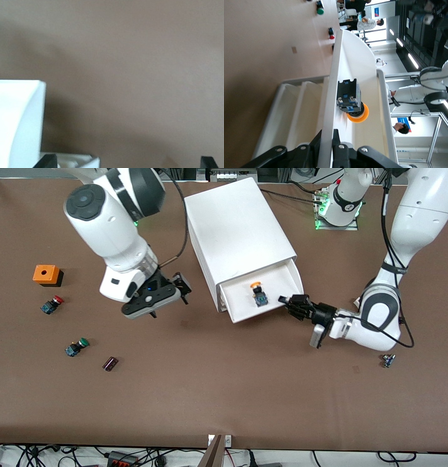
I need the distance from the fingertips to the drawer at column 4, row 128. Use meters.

0.236

